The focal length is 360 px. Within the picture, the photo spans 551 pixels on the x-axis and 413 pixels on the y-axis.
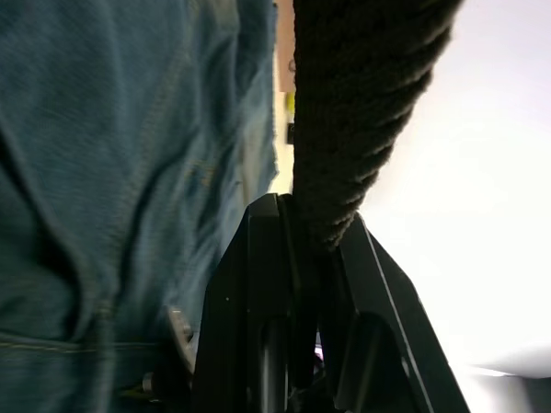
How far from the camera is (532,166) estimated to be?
0.81 metres

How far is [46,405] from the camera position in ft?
0.43

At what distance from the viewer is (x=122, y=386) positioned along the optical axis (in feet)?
0.58

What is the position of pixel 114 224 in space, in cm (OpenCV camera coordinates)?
(-7.2, 0.8, 16.2)

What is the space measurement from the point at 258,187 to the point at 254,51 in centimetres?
19.6

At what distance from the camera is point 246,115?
34.1cm

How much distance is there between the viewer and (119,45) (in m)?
0.15

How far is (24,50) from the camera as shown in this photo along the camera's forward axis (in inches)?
4.23

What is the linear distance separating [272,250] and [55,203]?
98 millimetres

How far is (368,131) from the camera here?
56mm

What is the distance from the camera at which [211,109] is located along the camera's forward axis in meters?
0.25

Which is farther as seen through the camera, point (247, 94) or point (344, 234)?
point (247, 94)

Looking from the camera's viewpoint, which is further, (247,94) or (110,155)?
(247,94)

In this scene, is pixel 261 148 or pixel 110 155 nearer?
pixel 110 155

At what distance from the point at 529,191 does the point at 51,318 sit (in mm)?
1005

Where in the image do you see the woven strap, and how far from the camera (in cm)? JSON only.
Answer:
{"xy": [369, 92], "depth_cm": 5.4}

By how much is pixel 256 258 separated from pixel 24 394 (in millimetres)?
114

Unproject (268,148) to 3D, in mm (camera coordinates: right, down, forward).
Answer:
(-10, -78, 488)
